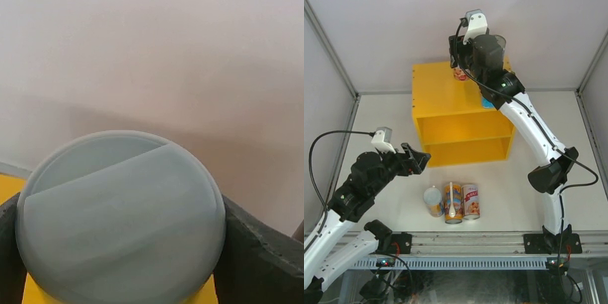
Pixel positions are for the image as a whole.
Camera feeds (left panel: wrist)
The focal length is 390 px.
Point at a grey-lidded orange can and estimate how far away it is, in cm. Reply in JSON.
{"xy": [117, 217], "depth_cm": 11.8}
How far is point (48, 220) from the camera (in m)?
0.117
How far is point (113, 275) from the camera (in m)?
0.108
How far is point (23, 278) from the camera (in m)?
0.127
